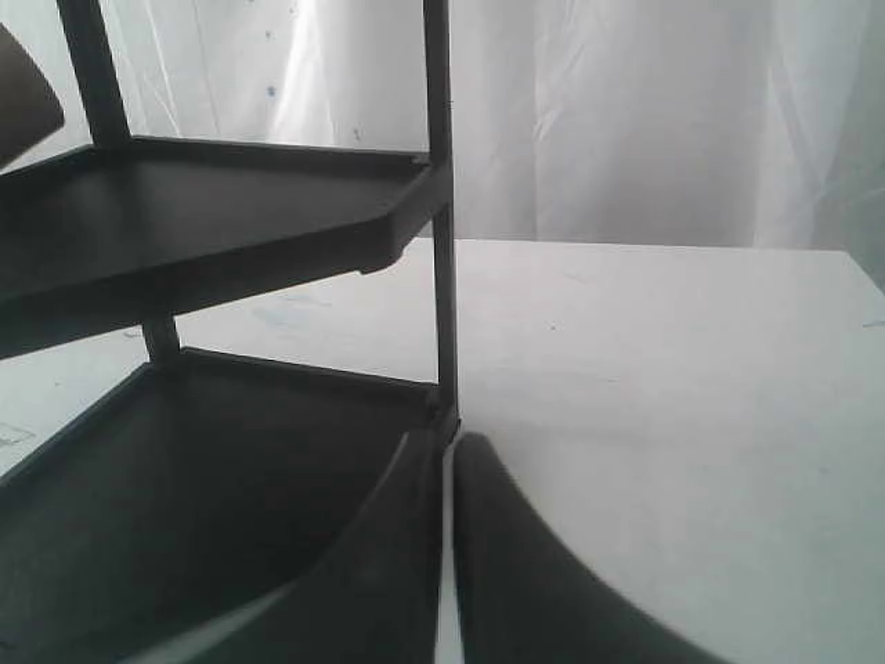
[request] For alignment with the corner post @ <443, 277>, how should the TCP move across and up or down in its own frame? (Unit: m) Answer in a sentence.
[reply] Move the gripper 0.003 m right and 0.051 m down.
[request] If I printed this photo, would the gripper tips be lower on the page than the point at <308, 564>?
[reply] No.
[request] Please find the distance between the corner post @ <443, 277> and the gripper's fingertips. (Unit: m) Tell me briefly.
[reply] Around 0.273 m to the corner post @ <443, 277>.
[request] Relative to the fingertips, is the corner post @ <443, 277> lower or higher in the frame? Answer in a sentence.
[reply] The corner post @ <443, 277> is higher in the frame.
